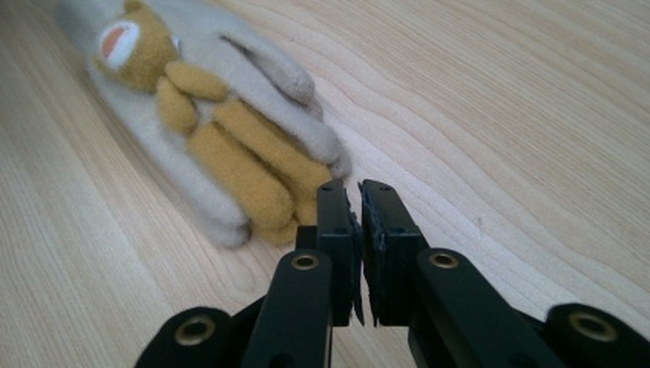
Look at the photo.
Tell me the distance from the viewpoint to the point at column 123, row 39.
Looks like 15.5 cm.
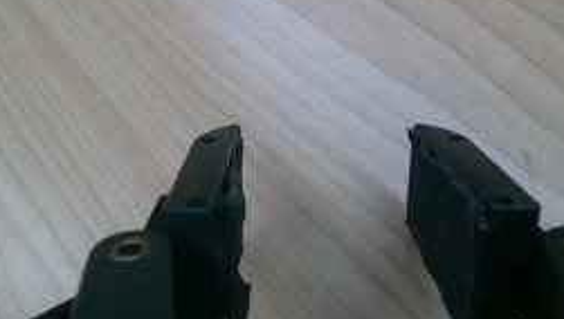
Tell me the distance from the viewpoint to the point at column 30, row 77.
Looks like 13.8 cm.
